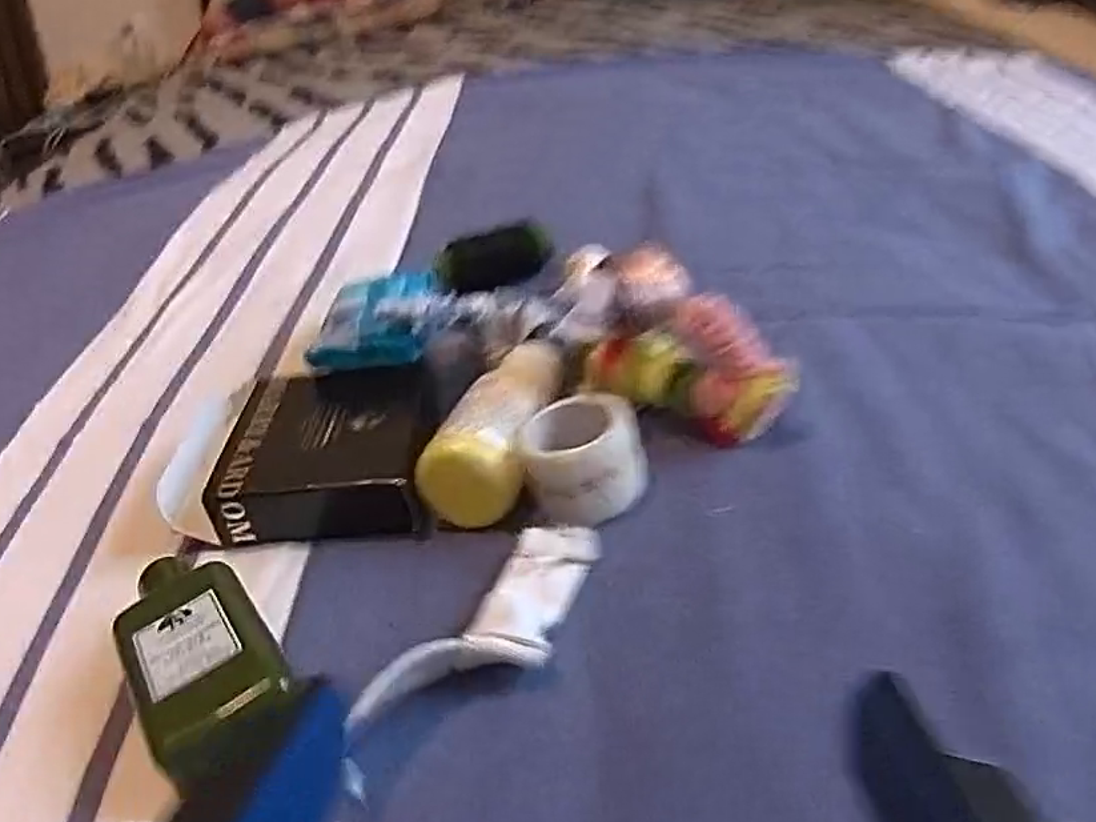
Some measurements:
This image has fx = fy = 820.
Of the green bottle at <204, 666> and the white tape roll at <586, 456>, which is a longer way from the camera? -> the white tape roll
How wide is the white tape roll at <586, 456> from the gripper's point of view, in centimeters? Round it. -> The white tape roll at <586, 456>: about 4 centimeters.
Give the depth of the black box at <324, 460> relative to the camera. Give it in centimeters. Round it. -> About 26 centimeters from the camera.
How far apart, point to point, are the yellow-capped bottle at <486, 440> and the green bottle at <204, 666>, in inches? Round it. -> Best guess: 4 inches.
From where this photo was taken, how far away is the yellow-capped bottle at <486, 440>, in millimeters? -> I'd say 244 millimeters.
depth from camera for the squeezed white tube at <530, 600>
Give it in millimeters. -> Estimated at 214 millimeters.
